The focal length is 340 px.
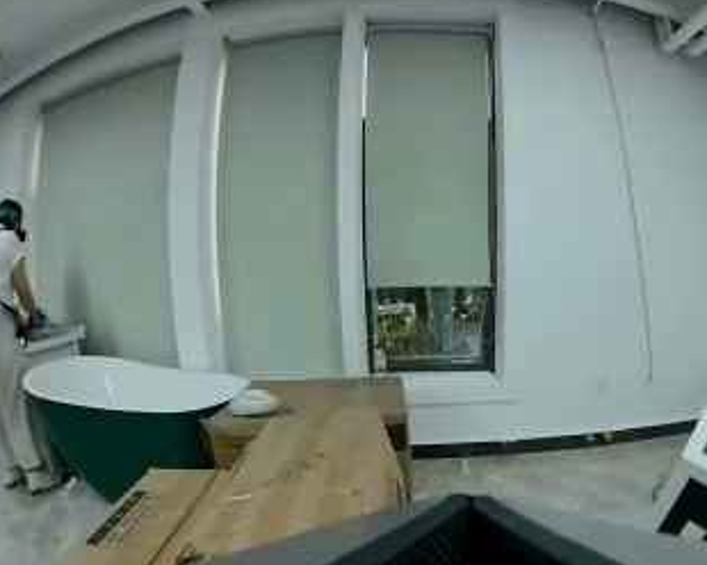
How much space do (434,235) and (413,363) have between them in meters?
0.749

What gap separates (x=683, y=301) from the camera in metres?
1.398

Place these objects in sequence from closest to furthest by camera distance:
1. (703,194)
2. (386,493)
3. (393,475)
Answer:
(386,493)
(393,475)
(703,194)

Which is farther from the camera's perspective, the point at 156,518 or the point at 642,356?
the point at 642,356

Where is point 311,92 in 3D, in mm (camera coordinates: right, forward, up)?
(-276, 1931, 1075)

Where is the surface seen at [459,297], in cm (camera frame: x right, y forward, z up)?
(59.4, 189.3, -7.7)

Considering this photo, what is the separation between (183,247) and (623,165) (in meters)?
2.456

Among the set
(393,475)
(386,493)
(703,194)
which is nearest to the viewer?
(386,493)

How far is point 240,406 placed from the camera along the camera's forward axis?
126.5cm

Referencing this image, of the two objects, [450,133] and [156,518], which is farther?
[450,133]

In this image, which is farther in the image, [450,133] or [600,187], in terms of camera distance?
[450,133]

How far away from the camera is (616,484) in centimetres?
114.5

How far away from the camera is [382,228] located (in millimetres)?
1903

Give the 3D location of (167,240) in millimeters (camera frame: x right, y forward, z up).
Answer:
(-1121, 2097, 266)

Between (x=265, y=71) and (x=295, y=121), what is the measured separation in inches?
15.81

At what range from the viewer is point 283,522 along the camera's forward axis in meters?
0.480

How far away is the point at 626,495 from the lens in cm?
104.6

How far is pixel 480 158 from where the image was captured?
5.838ft

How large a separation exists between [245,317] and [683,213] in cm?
262.2

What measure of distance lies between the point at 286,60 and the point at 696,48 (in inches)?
97.13

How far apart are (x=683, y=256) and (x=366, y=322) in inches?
74.44

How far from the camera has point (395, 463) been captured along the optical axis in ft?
2.833

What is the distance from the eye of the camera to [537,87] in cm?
157.2
